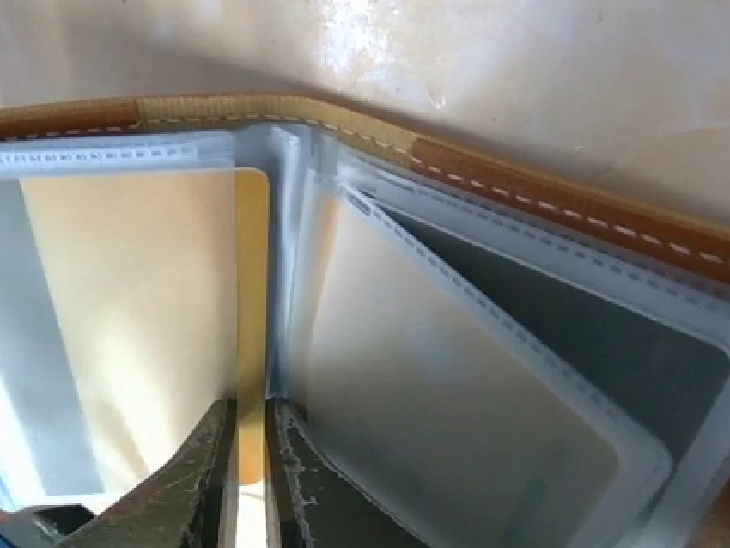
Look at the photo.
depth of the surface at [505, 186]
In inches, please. Looks like 3.8 in.
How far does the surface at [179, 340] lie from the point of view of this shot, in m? The surface at [179, 340] sits about 0.126 m away.
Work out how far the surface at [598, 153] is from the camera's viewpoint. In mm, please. Around 92 mm.
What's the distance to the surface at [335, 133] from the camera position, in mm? Its depth is about 108 mm.
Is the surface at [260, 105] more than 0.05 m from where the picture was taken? yes
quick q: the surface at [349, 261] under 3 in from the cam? no
